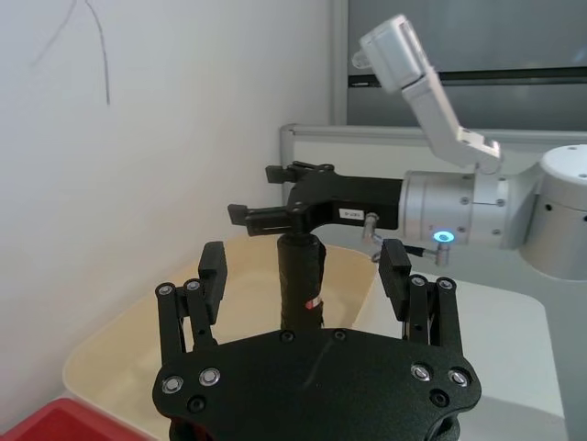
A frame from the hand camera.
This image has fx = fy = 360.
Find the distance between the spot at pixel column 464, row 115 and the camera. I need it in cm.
It's roughly 96.2 centimeters from the lens.

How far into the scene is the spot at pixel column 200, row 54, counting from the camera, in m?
I'd estimate 0.545 meters.

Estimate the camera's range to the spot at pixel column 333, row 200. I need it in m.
About 0.295 meters from the camera.

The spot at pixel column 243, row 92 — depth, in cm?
I'd say 66.3 centimeters.

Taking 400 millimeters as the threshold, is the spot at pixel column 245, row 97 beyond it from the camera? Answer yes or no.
Yes

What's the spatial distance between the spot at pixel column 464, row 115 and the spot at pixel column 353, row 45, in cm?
Roughly 36.3 centimeters in a straight line.

